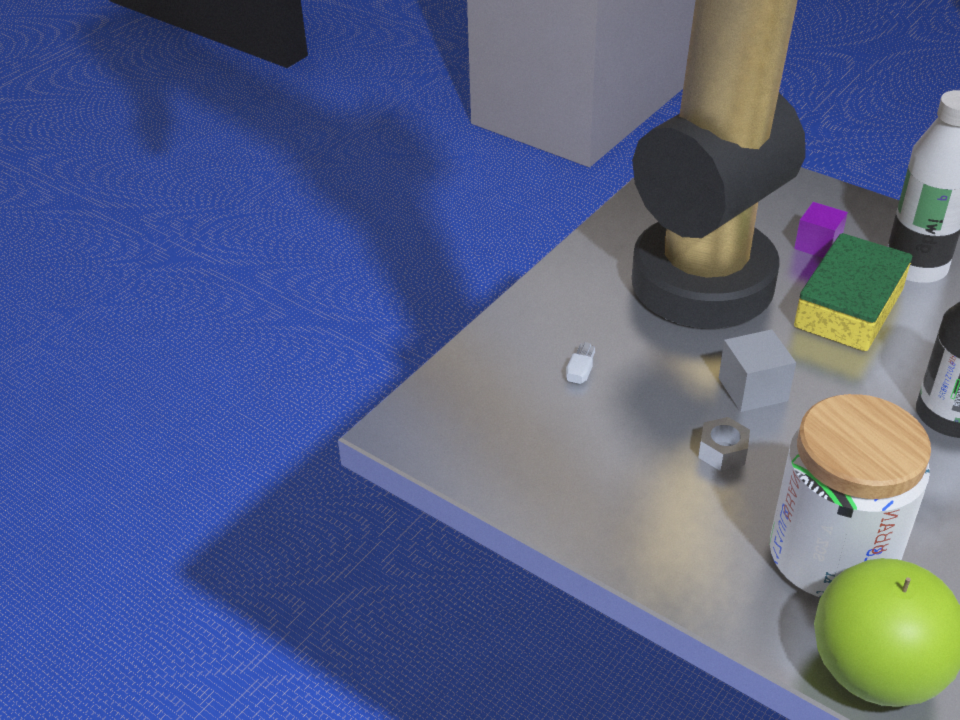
Estimate, in the real 3D scene, the distance from the sponge located at (852, 291) to the cube located at (756, 370). Measure in millimetres. Answer in JSON.

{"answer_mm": 126}

Estimate, in the real 3D scene, the distance from the nut located at (727, 435) to the spot at (932, 314). Measure in millimetres. Answer in JSON.

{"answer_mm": 227}

Estimate, in the real 3D scene, the distance from the jar located at (848, 489) to the spot at (488, 296). Measure in millimetres. Answer in JSON.

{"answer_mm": 1368}

Estimate, in the real 3D scene, the distance from the spot at (653, 513) to the spot at (124, 511). Measure in millimetres. Answer in JSON.

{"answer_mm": 1084}

